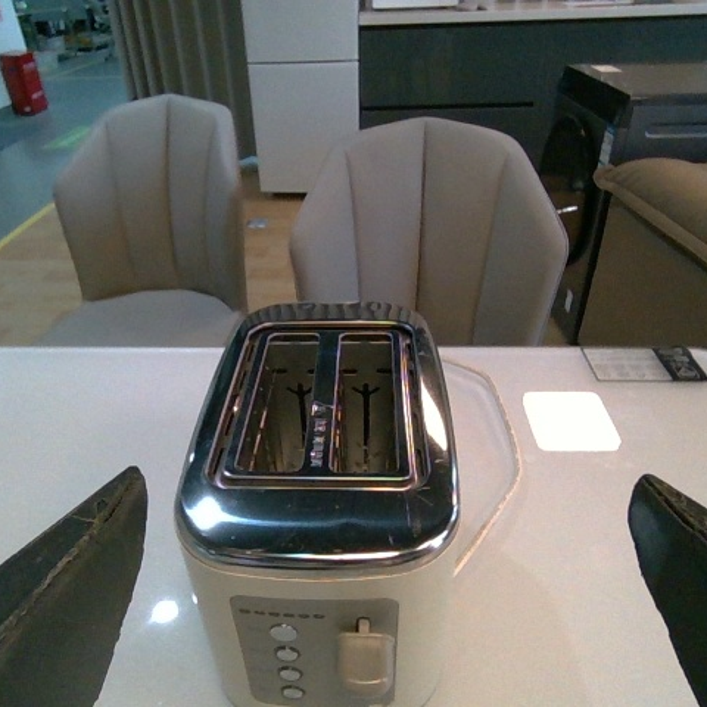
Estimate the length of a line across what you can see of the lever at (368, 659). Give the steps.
Real size ~ 3.0 cm
Endpoints: (338, 659), (394, 659)
Size in pixels = 394 - 338 = 56 px
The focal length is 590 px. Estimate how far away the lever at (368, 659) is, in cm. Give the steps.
Distance = focal length * real size / size in pixels = 590 * 3.0 / 56 = 31.6 cm
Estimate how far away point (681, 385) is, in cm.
69.7
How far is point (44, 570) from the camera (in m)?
0.07
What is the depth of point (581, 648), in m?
0.43
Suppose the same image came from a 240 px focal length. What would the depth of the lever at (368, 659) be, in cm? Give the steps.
Distance = focal length * real size / size in pixels = 240 * 3.0 / 56 = 12.9 cm
